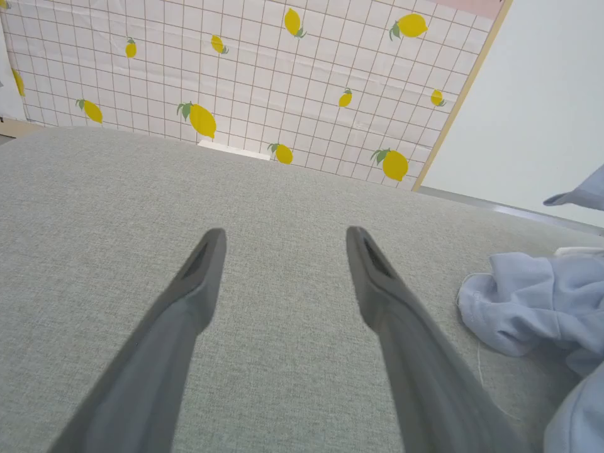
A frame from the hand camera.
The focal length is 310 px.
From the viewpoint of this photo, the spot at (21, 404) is 14 cm away.
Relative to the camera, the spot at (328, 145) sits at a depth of 92 cm.
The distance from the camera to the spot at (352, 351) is 21 cm.
